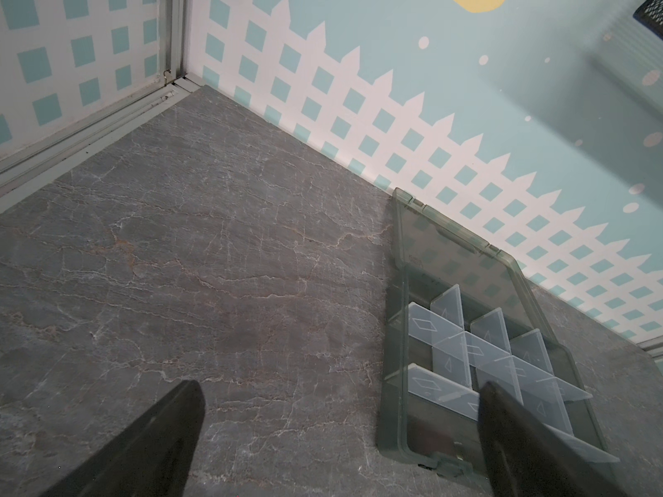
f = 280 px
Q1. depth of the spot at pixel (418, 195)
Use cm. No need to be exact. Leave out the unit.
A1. 55

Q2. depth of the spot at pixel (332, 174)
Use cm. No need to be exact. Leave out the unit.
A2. 47

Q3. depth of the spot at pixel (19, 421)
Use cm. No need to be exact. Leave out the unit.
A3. 18

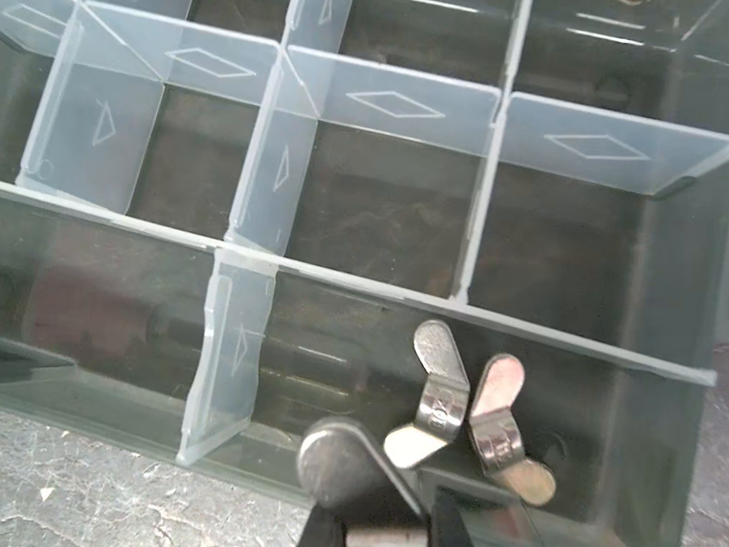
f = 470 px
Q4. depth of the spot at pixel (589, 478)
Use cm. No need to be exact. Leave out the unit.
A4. 18

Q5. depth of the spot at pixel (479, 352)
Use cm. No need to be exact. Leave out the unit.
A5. 18

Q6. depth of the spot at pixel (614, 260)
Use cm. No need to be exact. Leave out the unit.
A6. 19

